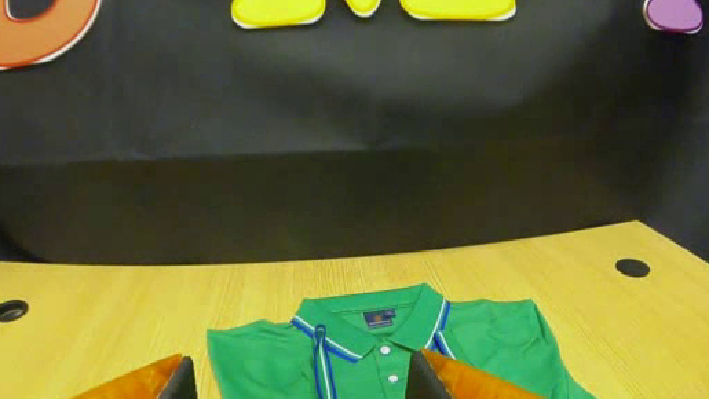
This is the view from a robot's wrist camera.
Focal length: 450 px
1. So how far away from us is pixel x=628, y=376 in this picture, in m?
0.313 m
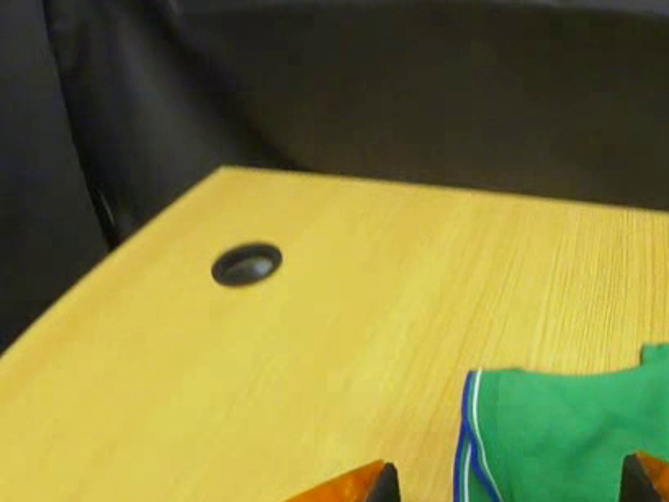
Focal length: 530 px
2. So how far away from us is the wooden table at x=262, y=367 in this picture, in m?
0.287 m
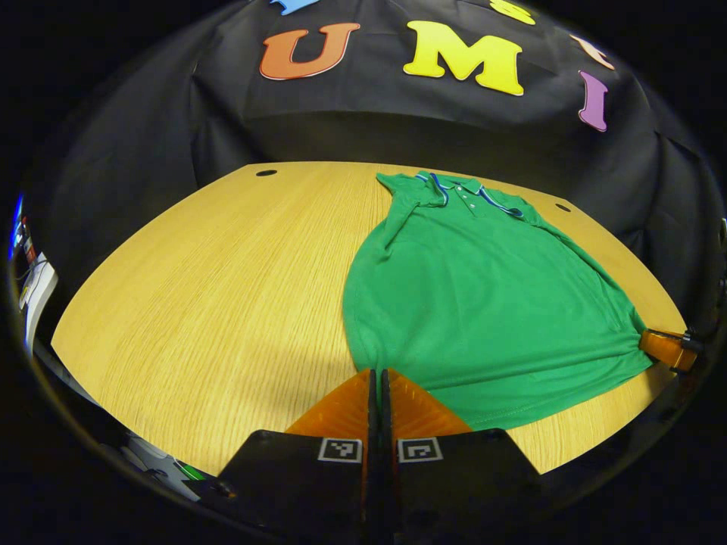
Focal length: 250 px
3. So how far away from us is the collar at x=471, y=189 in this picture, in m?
0.432 m
